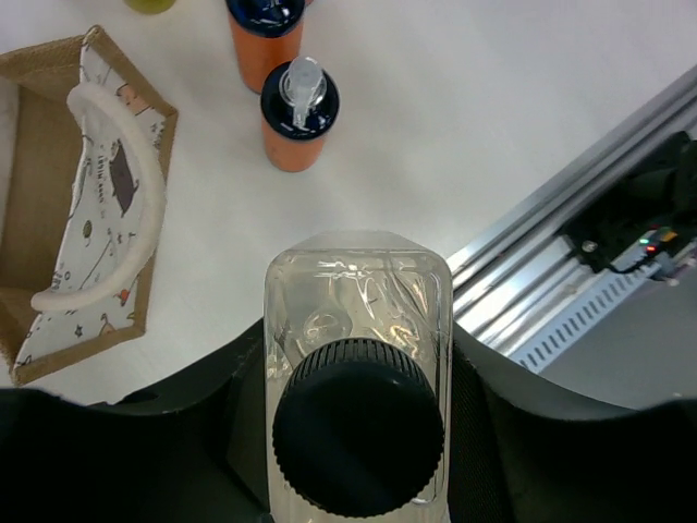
Question: I want to know how far the point at (x=663, y=43) is from the camera.
Answer: About 497 millimeters.

Question: I want to know how far the point at (x=343, y=133) is from the camera.
Answer: About 433 millimeters.

Question: I want to know how far the point at (x=69, y=166) is from the camera.
Answer: About 386 millimeters.

Question: I want to know how far the point at (x=422, y=49) is from the camera.
Answer: About 445 millimeters.

Question: I want to know how far the point at (x=222, y=33) is from the camera.
Answer: About 409 millimeters.

